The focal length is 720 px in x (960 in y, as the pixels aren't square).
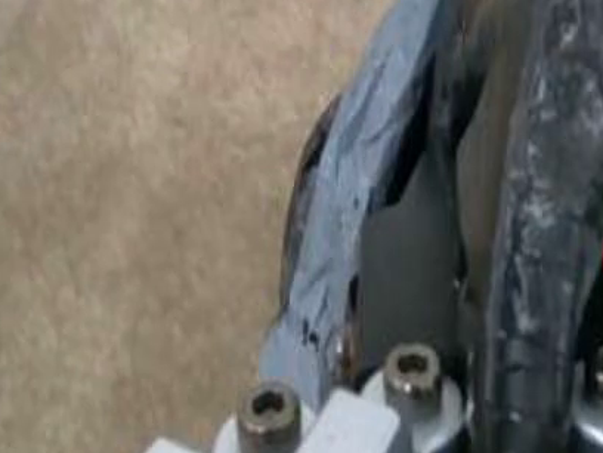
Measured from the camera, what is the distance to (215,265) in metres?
0.493

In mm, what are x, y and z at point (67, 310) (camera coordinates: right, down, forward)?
(-142, 38, 470)

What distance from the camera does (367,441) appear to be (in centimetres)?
8.3

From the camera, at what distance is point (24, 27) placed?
56.8 cm

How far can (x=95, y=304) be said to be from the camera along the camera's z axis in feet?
1.554

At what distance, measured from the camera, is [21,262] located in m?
0.482

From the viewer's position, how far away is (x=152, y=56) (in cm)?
56.8

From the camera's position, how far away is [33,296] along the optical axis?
1.549ft

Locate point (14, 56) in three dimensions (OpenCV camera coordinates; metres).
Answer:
(-0.207, -0.093, 0.554)

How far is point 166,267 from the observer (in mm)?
490

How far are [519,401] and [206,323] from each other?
395mm

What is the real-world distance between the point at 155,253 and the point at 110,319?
0.146ft

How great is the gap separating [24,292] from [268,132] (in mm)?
184

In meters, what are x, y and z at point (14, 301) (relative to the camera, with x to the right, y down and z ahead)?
(-0.173, 0.034, 0.469)

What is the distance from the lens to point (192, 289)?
483mm
